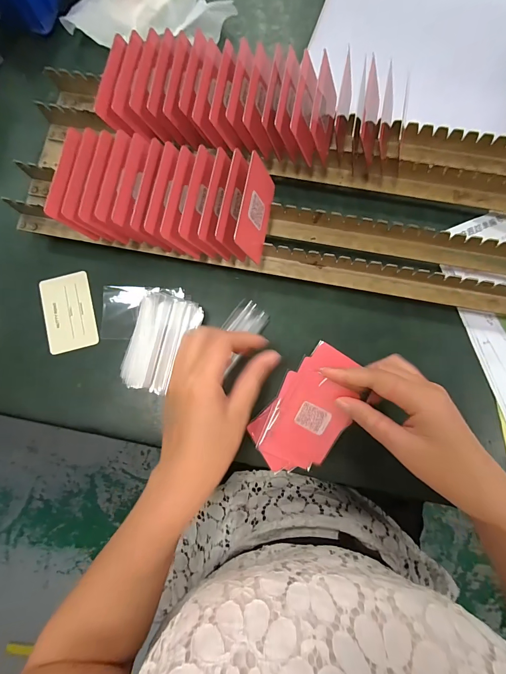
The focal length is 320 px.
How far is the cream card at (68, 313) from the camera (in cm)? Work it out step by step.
Edges: (61, 276), (75, 350)
Actual span: about 8.3 cm
Span in pixels = sqrt((75 - 61)^2 + (350 - 276)^2) = 75 px
Depth = focal length * actual span / span in pixels = 320 * 8.3 / 75 = 35.4 cm
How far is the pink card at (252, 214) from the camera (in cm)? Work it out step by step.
Edges: (253, 151), (258, 264)
Actual span: about 10.4 cm
Span in pixels = sqrt((258 - 253)^2 + (264 - 151)^2) = 113 px
Depth = focal length * actual span / span in pixels = 320 * 10.4 / 113 = 29.5 cm
